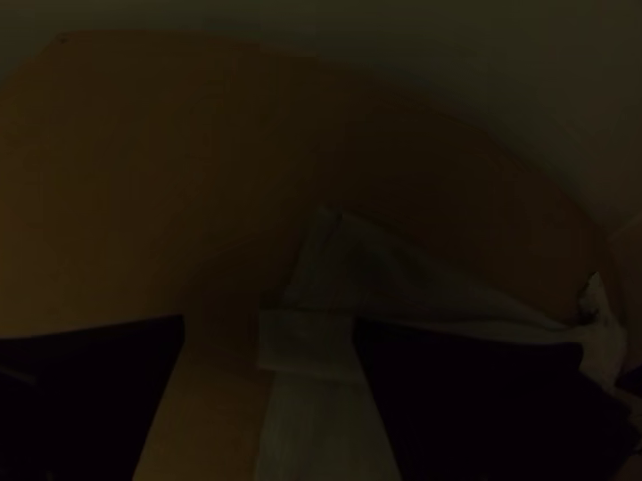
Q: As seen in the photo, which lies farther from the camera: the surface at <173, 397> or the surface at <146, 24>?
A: The surface at <146, 24>.
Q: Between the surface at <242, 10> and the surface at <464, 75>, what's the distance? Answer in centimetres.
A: About 30.0 centimeters.
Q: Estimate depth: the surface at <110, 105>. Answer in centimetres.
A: About 20.6 centimeters.
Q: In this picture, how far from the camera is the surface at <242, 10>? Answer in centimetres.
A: About 27.3 centimeters.
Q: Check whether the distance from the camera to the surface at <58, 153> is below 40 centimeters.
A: Yes.
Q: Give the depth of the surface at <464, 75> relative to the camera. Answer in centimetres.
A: About 35.3 centimeters.
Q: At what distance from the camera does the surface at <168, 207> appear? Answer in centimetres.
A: About 18.4 centimeters.
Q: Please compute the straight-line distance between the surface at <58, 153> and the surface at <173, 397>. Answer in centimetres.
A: About 20.1 centimeters.
